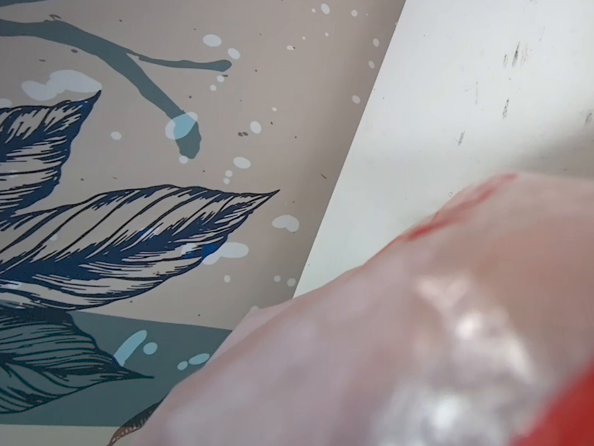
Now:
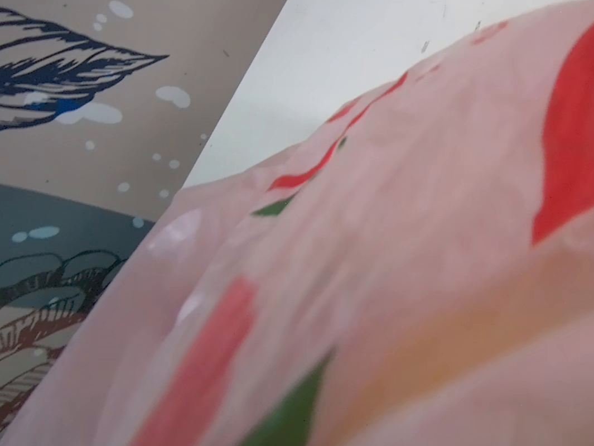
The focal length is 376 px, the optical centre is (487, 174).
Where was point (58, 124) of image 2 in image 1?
[204, 266]
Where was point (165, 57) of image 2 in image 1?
[276, 192]
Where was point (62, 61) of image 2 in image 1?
[204, 215]
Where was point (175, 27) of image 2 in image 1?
[282, 165]
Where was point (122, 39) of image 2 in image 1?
[244, 185]
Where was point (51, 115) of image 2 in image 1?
[199, 260]
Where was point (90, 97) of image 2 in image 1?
[224, 238]
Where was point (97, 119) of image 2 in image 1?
[231, 256]
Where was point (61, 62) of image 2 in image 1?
[204, 215]
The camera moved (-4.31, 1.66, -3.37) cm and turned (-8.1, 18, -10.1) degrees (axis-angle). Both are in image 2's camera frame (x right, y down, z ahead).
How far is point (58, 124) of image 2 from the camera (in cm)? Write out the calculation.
In image 1: (204, 266)
Lens distortion: small, but non-square pixels can throw off triangulation
Estimated depth ~ 30.9 cm
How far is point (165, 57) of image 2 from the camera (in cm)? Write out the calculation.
In image 1: (276, 192)
Lens distortion: small, but non-square pixels can throw off triangulation
Estimated depth ~ 36.0 cm
